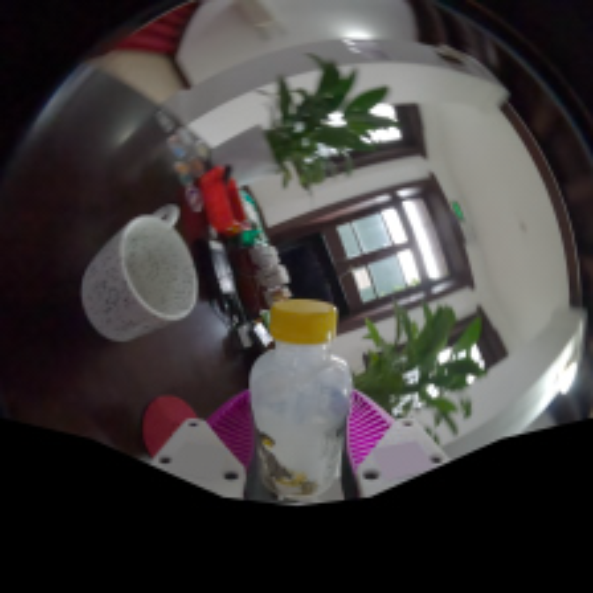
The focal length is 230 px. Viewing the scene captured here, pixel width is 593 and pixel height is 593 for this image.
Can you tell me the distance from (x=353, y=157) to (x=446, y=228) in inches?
72.03

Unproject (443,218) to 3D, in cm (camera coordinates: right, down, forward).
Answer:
(230.4, -121.9, 296.8)

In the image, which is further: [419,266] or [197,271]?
[419,266]

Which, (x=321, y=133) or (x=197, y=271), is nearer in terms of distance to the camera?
(x=197, y=271)

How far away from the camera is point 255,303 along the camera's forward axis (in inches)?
18.36

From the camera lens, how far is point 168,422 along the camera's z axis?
182mm

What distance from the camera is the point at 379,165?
2.994m

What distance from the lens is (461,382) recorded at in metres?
0.498

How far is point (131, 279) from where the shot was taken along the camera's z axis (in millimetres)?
205

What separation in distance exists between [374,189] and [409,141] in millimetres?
1193

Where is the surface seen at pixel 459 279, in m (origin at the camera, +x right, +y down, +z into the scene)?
(2.587, -0.262, 3.028)

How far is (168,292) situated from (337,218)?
3611mm

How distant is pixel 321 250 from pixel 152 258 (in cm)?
94.4

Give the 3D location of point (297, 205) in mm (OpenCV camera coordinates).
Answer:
(9, -1352, 3285)

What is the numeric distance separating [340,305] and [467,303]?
3.063 meters

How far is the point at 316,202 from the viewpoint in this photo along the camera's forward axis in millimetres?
3234

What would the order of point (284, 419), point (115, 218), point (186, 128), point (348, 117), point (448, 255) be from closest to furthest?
point (284, 419) → point (115, 218) → point (186, 128) → point (348, 117) → point (448, 255)

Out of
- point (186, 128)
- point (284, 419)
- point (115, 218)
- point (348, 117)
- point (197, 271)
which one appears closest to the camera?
point (284, 419)

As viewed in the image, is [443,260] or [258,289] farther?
[443,260]

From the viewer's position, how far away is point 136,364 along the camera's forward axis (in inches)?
7.01

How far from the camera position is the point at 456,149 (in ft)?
7.174

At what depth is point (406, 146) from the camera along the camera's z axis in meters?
2.816

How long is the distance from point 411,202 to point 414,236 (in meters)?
0.604
